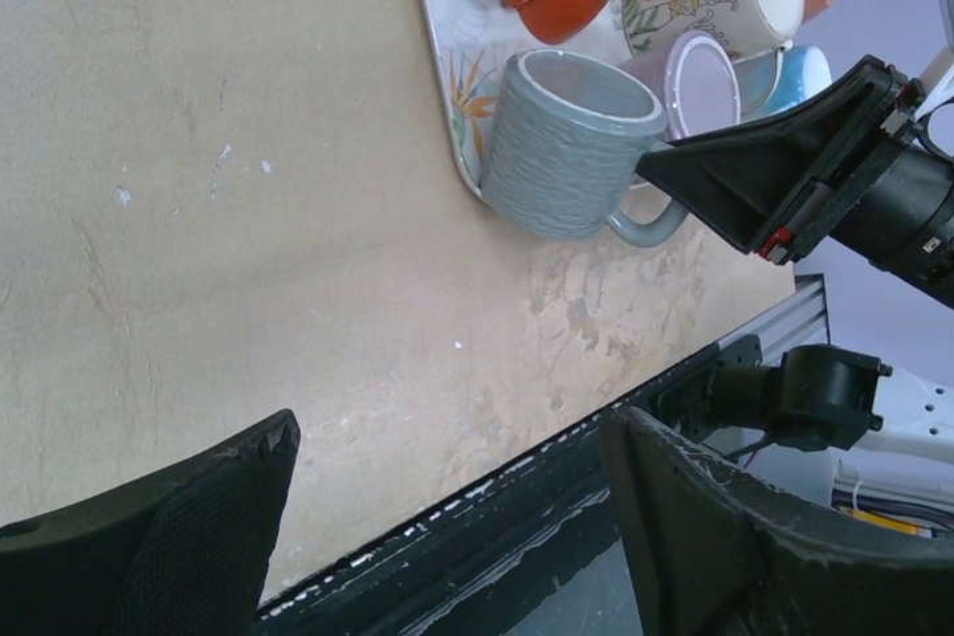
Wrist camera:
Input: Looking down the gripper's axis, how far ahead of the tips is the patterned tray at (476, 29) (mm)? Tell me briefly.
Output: 336mm.
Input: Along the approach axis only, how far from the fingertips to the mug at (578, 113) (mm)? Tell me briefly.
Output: 207mm or so.
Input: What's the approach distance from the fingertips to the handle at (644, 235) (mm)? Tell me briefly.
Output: Looks like 215mm.
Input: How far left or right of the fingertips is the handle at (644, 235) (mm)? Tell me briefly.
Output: 110mm to the right or so.
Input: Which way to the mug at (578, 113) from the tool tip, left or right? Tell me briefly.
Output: Hmm, right.
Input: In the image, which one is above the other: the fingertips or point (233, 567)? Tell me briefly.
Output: In the image, the fingertips are above point (233, 567).
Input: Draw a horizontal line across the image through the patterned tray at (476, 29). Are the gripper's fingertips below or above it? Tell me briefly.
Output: In the image, the gripper's fingertips are below the patterned tray at (476, 29).
